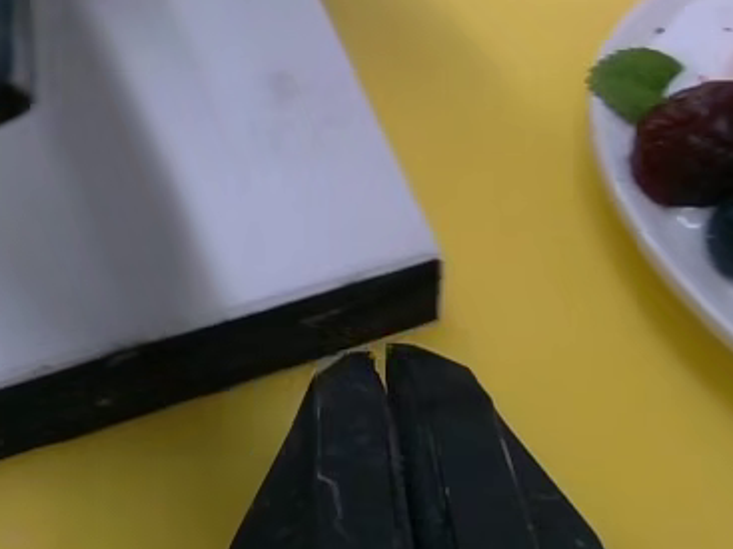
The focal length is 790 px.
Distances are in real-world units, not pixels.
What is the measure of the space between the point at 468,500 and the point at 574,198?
3.01 inches

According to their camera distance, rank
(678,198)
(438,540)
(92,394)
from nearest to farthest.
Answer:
(438,540) → (92,394) → (678,198)

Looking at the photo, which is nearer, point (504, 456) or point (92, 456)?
point (504, 456)

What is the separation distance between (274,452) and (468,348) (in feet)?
0.102

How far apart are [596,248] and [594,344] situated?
1.8cm

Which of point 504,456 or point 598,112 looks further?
point 598,112

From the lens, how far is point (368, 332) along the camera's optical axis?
11.0cm

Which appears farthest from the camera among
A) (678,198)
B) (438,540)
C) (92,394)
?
(678,198)

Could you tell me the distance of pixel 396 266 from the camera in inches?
4.06

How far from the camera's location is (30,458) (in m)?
0.093

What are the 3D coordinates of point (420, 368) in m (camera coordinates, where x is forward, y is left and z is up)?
(0.093, -0.006, -0.011)

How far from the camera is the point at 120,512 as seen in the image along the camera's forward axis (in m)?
0.090

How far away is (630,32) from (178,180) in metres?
0.094

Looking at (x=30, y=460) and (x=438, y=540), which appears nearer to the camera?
(x=438, y=540)

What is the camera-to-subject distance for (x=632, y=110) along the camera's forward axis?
13.5 cm

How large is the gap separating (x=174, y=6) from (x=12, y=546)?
0.079 m

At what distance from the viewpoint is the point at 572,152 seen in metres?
0.138

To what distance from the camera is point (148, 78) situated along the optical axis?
4.38 inches

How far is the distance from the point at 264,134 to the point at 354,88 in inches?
0.65

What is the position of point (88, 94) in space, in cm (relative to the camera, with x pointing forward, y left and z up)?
(10.8, 3.9, 2.5)

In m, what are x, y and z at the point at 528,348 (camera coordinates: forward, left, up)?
(0.112, -0.023, -0.011)

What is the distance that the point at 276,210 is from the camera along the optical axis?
0.104m

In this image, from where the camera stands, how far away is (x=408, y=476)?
0.071m
